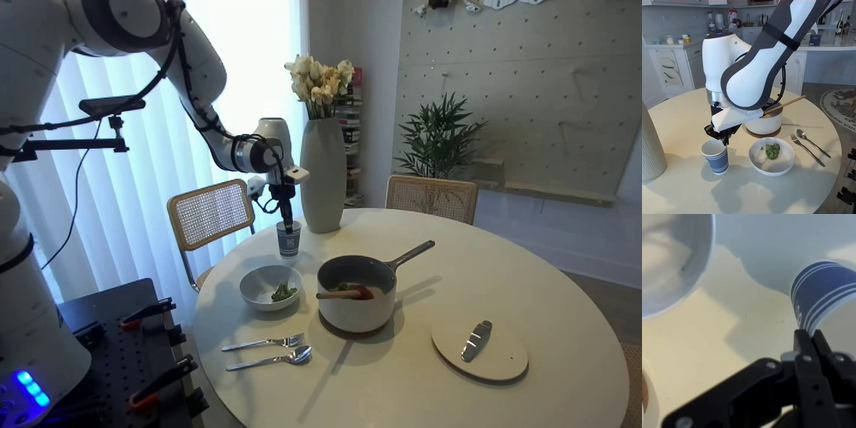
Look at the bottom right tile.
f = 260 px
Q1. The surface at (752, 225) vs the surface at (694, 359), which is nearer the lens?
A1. The surface at (752, 225)

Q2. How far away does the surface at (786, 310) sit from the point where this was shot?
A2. About 296 millimeters

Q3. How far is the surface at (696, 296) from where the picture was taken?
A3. About 290 millimeters

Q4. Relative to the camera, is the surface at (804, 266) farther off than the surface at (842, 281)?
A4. Yes

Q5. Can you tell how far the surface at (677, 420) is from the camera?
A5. About 88 millimeters

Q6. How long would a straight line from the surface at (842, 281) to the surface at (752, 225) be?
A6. About 122 millimeters

